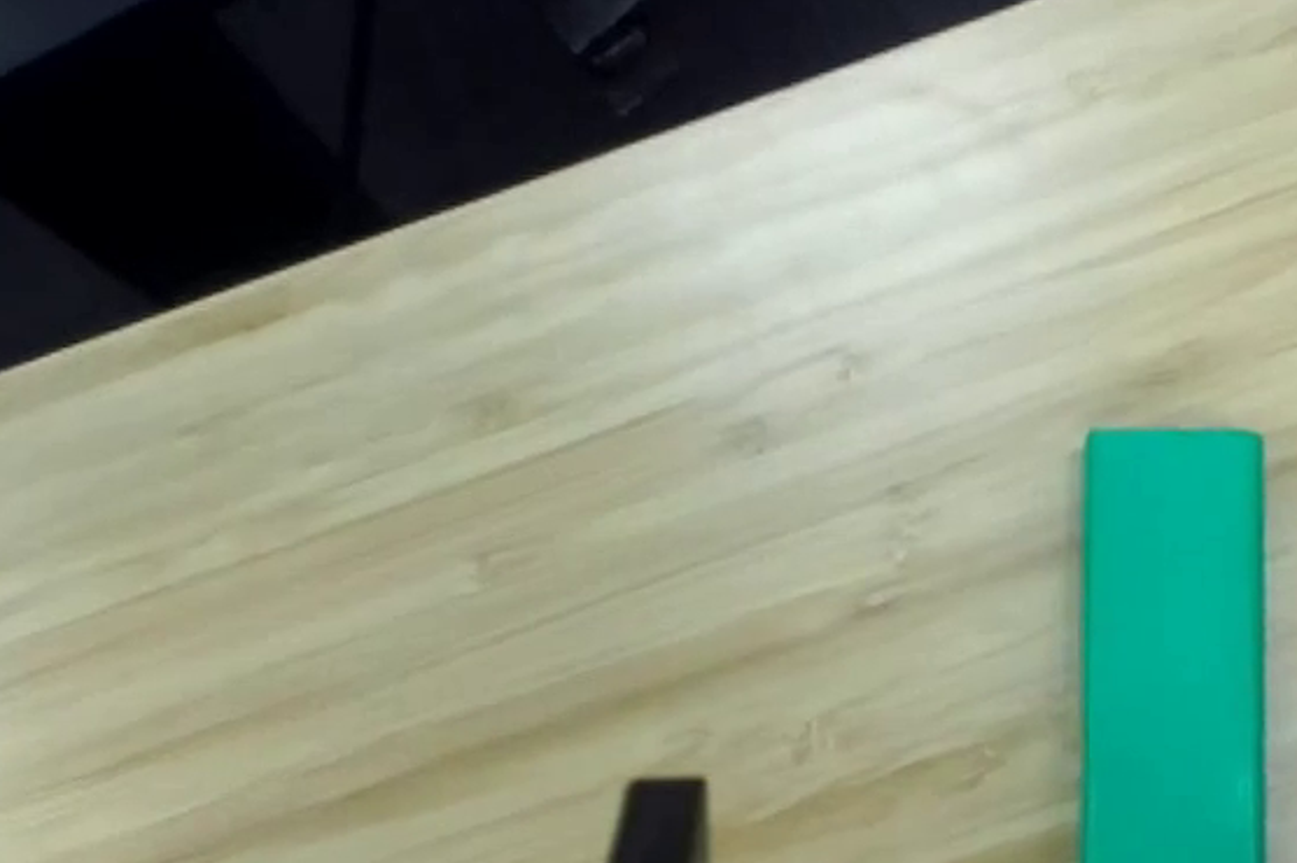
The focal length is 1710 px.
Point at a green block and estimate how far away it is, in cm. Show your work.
Pixel: (1172, 479)
Edge pixels: (1083, 709), (1263, 709)
Size in pixels = 1263 - 1083 = 180 px
Physical size ≈ 2.9 cm
Distance = focal length · physical size / size in pixels = 1710 · 2.9 / 180 = 27.6 cm
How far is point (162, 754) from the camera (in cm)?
30.5
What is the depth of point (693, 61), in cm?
114.7
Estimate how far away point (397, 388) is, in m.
0.310
